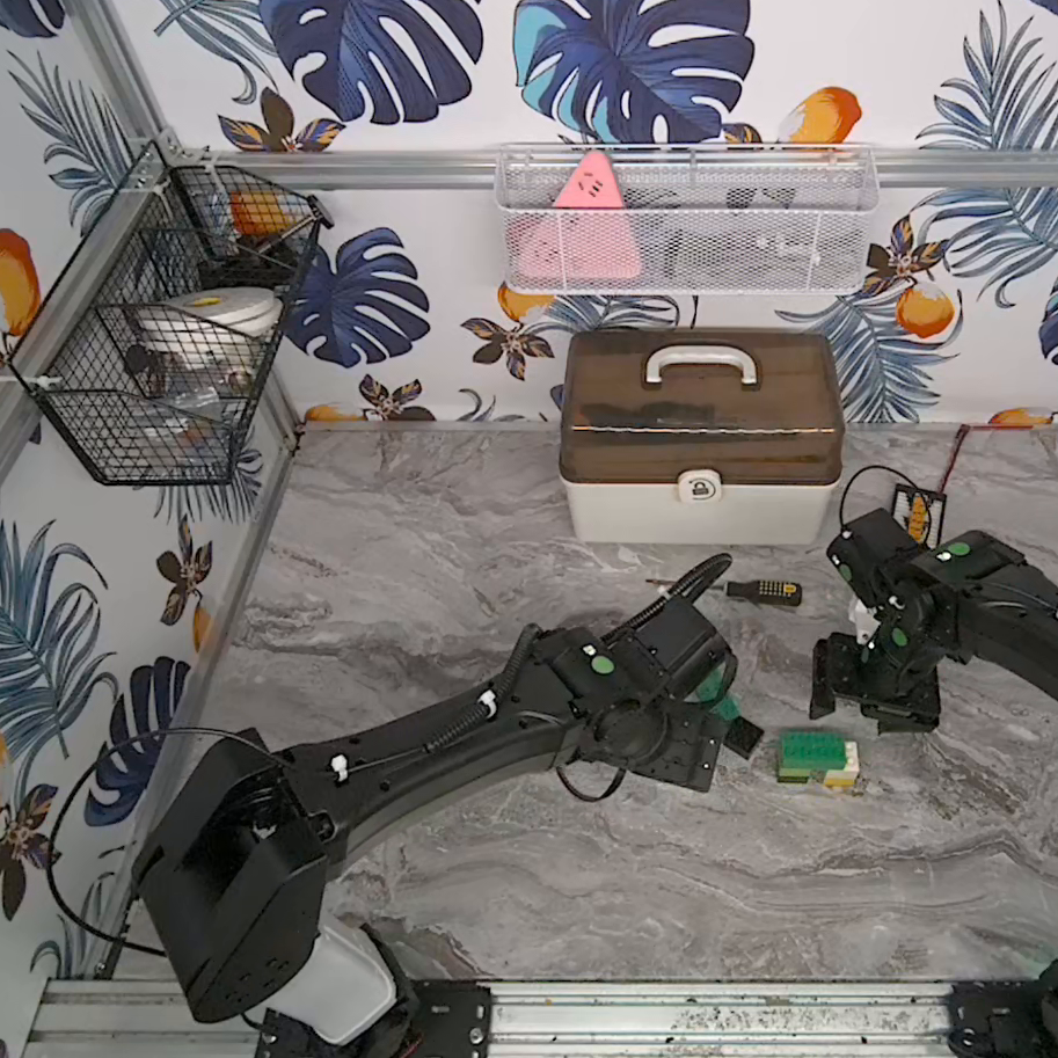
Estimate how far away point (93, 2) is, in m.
0.81
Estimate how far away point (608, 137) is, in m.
0.94
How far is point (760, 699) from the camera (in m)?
0.97
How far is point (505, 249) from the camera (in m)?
0.97
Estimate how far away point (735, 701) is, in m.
0.96
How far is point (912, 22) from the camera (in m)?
0.85
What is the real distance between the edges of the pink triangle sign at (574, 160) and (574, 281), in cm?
12.2
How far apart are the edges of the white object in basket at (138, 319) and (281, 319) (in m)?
0.12
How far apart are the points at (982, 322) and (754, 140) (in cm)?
40.1
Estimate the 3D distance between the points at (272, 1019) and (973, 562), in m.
0.71
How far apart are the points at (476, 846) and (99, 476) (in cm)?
50.2
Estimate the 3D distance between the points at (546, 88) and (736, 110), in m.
0.20
